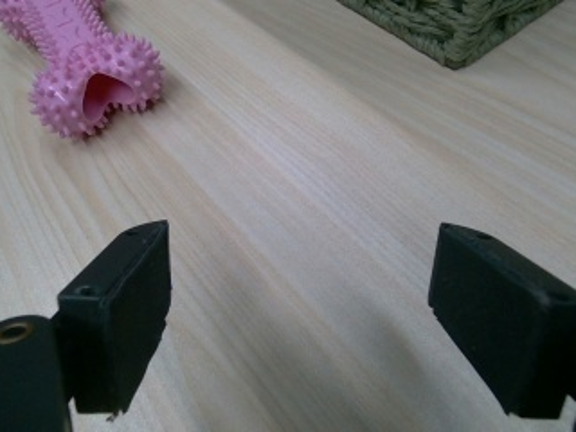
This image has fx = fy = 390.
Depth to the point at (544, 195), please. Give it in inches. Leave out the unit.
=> 5.8
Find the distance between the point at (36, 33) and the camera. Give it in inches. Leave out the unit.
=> 7.1
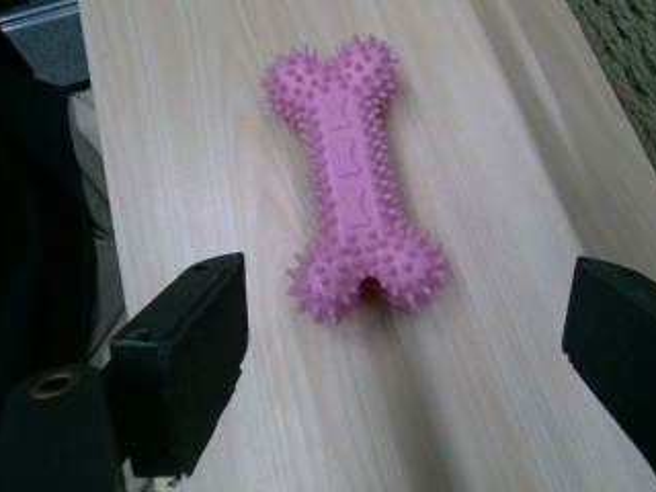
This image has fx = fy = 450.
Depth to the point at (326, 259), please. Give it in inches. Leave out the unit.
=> 6.3
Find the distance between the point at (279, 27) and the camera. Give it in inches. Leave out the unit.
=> 8.9
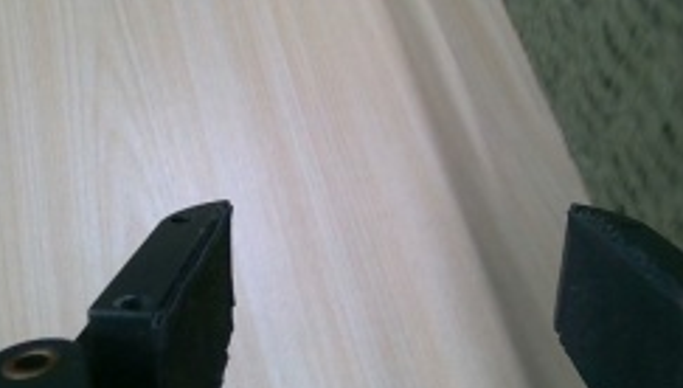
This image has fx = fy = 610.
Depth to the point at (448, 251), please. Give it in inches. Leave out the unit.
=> 8.4
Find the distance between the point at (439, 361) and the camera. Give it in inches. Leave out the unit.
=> 8.0
